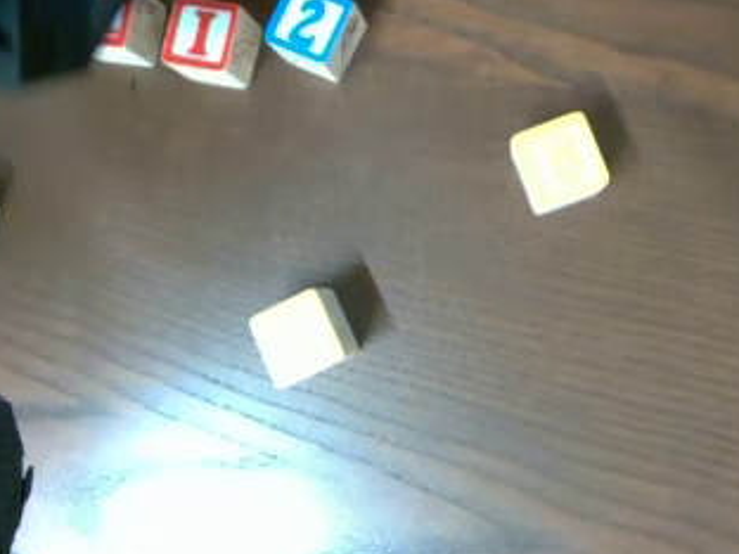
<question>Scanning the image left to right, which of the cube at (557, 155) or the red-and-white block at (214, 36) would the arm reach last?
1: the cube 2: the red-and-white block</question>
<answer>1</answer>
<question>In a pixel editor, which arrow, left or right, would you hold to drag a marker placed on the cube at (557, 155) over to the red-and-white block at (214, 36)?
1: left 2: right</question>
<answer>1</answer>
